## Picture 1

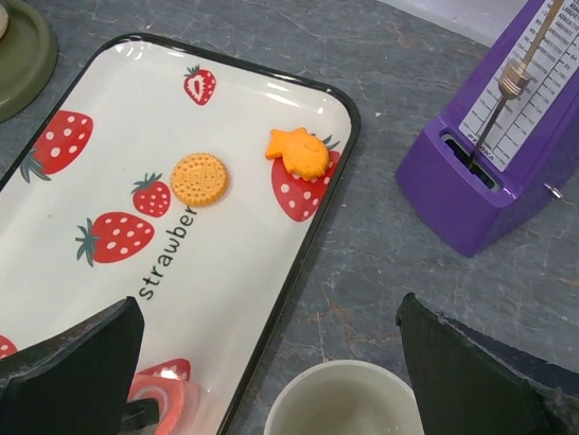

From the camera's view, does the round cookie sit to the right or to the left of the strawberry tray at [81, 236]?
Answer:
right
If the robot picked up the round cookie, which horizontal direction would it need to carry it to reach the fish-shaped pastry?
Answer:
right
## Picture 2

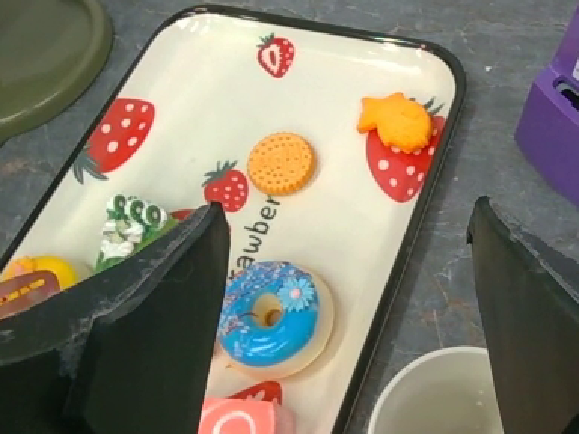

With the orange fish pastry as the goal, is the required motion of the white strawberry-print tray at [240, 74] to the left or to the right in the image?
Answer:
right
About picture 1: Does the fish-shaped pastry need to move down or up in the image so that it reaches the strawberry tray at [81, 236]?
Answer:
down
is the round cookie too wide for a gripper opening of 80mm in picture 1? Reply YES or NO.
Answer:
NO
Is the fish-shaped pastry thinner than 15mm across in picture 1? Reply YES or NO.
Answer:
NO
